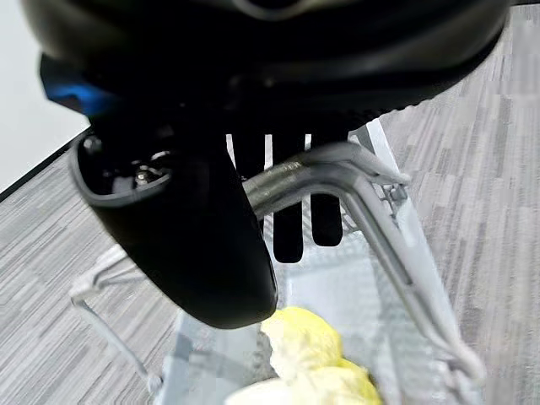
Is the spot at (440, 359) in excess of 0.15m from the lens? Yes.
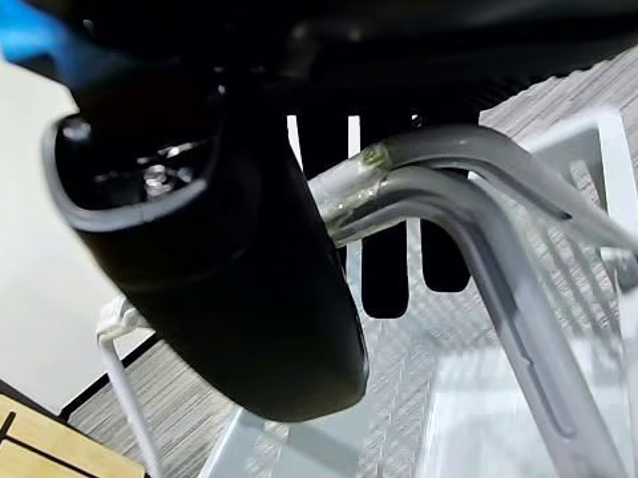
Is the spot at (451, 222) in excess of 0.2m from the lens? No.
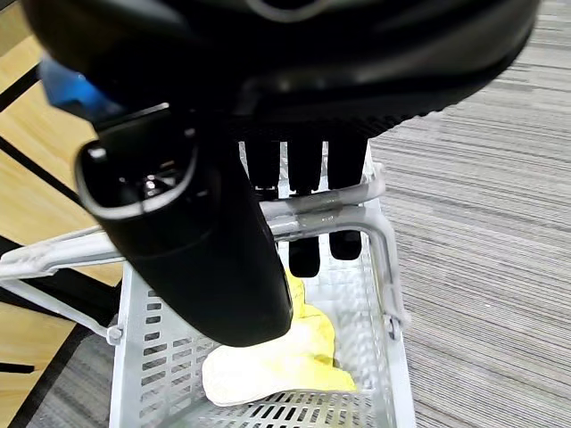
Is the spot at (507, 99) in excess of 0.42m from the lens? Yes.
